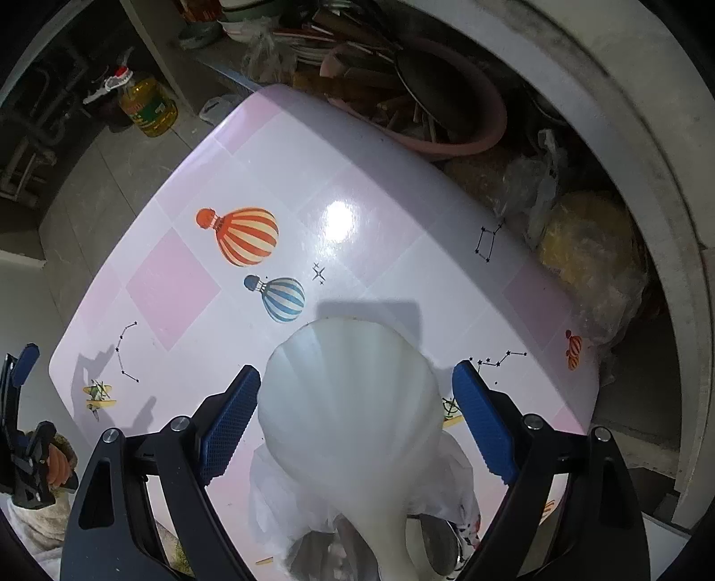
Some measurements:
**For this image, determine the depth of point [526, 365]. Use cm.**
approximately 26.6 cm

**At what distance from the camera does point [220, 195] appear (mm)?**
approximately 248 mm

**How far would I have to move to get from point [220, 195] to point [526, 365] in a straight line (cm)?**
approximately 38.6 cm

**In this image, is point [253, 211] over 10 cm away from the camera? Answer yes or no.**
yes

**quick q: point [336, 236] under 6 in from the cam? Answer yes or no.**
no

